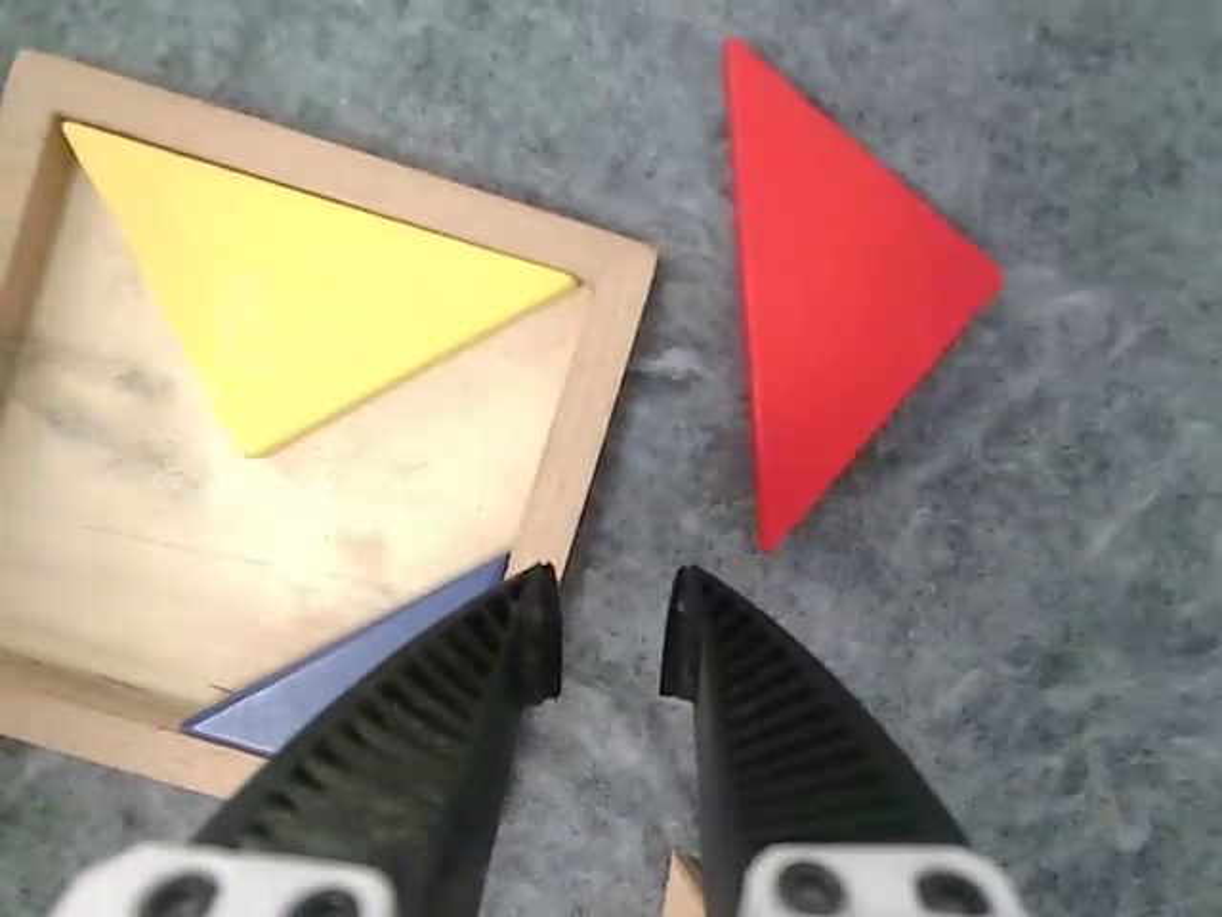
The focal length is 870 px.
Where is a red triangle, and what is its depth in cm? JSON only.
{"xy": [841, 287], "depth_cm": 16.2}
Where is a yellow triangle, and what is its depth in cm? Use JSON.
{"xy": [289, 308], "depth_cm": 16.1}
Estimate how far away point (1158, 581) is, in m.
0.170
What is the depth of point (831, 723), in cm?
9.7
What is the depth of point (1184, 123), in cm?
17.1
